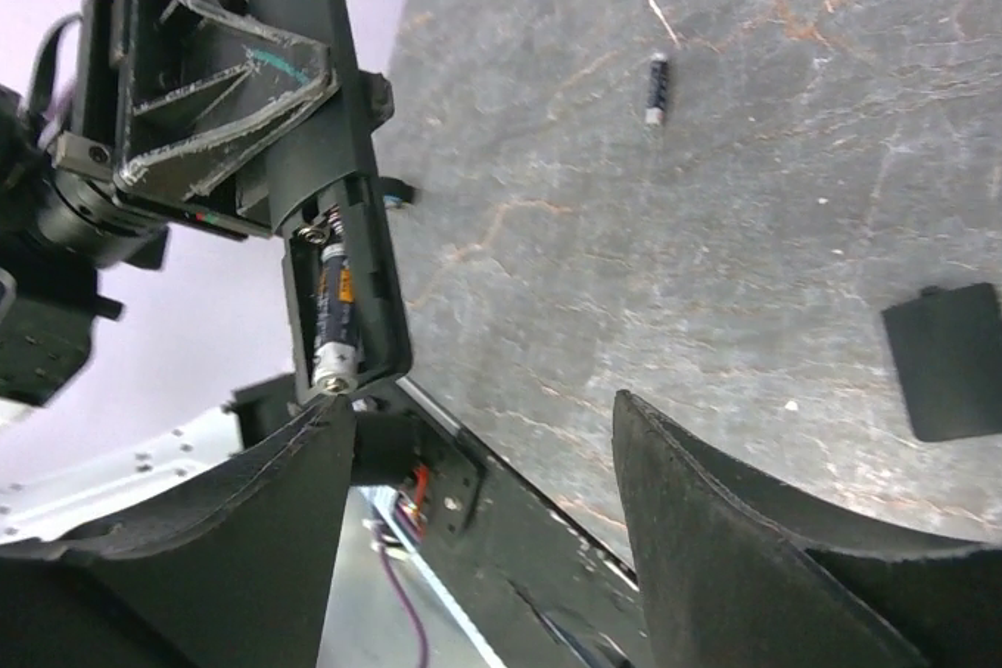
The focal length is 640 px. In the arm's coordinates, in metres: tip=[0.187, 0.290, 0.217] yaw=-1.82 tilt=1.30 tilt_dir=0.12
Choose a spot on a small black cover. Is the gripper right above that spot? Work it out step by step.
Small black cover: pixel (965, 392)
Where the gripper would land: (862, 439)
Offset right in the image: about 0.042 m
Offset up in the image: about 0.015 m
Image right, in the arm's axes = (cos(yaw), sin(yaw)) = (cos(-1.82), sin(-1.82)) = (-0.247, -0.969)
Image up, in the arm's axes = (-sin(yaw), cos(yaw)) = (0.969, -0.247)
Move = offset right * image right + offset up * image up = 0.042 * (-0.247, -0.969) + 0.015 * (0.969, -0.247) = (0.004, -0.044) m
Goal = tip + move = (0.187, 0.290) + (0.004, -0.044) = (0.191, 0.246) m
Distance to move = sqrt(0.004^2 + (-0.044)^2) = 0.044 m
Lined up (within 0.02 m)? 0.044 >= 0.02, so no
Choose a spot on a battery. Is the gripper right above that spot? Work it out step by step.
Battery: pixel (657, 93)
Where the gripper would land: (862, 439)
Offset right in the image: about -0.082 m
Offset up in the image: about 0.205 m
Image right, in the arm's axes = (cos(yaw), sin(yaw)) = (cos(-1.82), sin(-1.82)) = (-0.247, -0.969)
Image up, in the arm's axes = (-sin(yaw), cos(yaw)) = (0.969, -0.247)
Move = offset right * image right + offset up * image up = -0.082 * (-0.247, -0.969) + 0.205 * (0.969, -0.247) = (0.219, 0.029) m
Goal = tip + move = (0.187, 0.290) + (0.219, 0.029) = (0.406, 0.319) m
Distance to move = sqrt(0.219^2 + 0.029^2) = 0.221 m
Lined up (within 0.02 m)? 0.221 >= 0.02, so no
